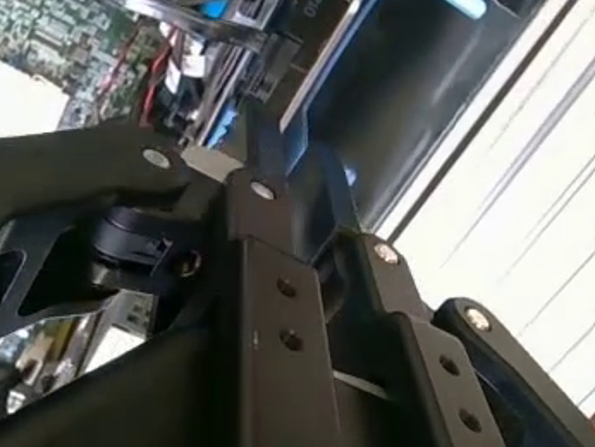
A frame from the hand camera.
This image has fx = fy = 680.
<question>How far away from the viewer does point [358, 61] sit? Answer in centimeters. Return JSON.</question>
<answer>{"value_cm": 35.7}</answer>
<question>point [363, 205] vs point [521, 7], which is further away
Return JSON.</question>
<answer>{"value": "point [363, 205]"}</answer>
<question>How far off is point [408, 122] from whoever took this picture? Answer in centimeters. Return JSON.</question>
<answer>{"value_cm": 26.0}</answer>
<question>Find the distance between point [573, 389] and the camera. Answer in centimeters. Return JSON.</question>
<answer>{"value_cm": 49.4}</answer>
